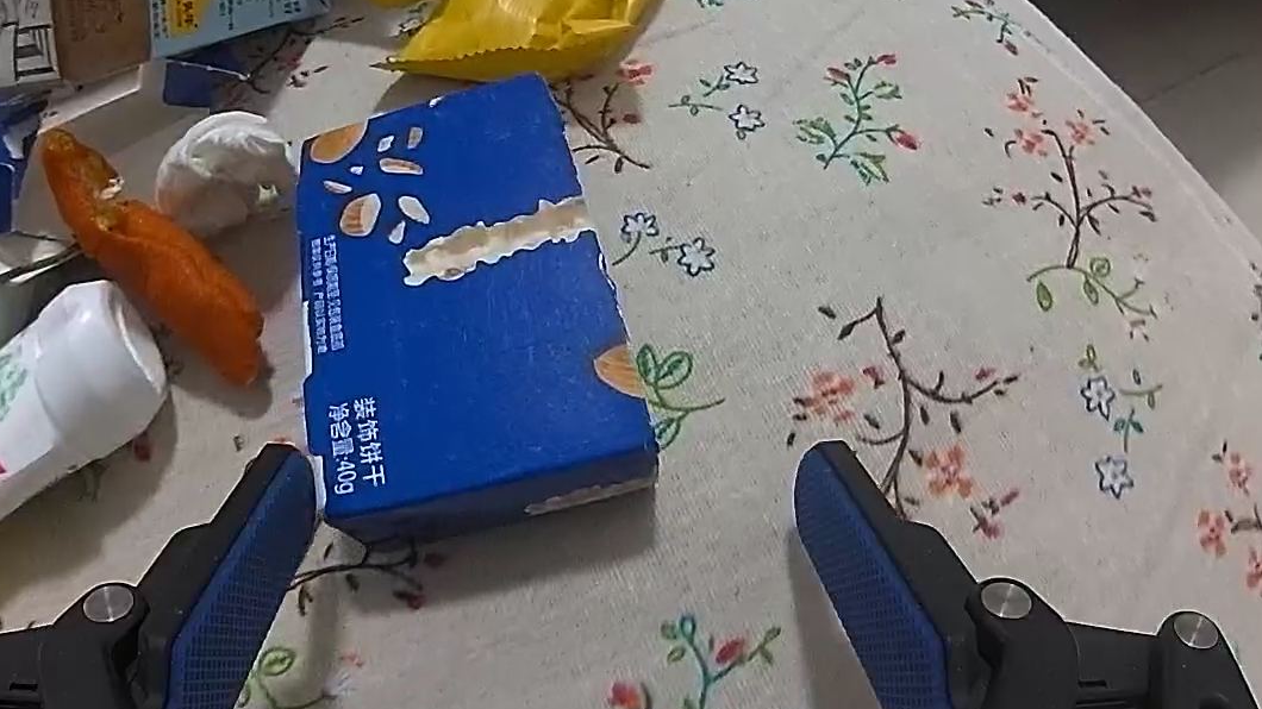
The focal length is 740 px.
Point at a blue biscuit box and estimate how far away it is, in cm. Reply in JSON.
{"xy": [476, 391], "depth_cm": 12.1}
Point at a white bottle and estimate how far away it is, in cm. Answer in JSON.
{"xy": [60, 397], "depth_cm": 12.4}
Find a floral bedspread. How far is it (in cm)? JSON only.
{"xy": [880, 214], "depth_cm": 16.1}
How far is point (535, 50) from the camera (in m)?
0.189
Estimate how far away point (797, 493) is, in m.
0.117
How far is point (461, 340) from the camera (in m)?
0.127
